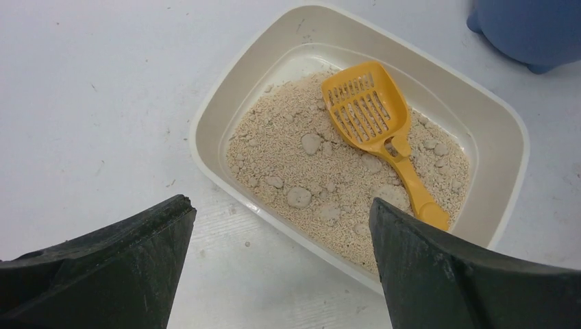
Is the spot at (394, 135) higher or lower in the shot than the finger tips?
higher
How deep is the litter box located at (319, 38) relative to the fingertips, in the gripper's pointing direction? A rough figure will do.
34 centimeters
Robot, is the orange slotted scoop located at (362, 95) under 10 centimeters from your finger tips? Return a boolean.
false
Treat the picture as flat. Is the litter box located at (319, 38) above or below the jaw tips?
above
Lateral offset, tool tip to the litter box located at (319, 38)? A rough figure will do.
right by 5 centimeters
